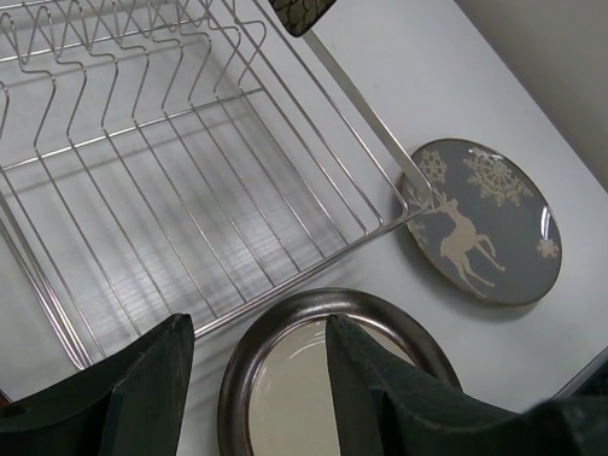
Question: To end up at the white deer, should the rack at x=169, y=157 be nudged left or right? Return JSON.
Answer: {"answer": "right"}

Question: When the white deer is moved to the rack at x=169, y=157, is the motion up or down in the image? Return JSON.
Answer: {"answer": "up"}

Question: fingertips short of the white deer after moving the gripper 670 mm forward? Return JSON.
Answer: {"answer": false}

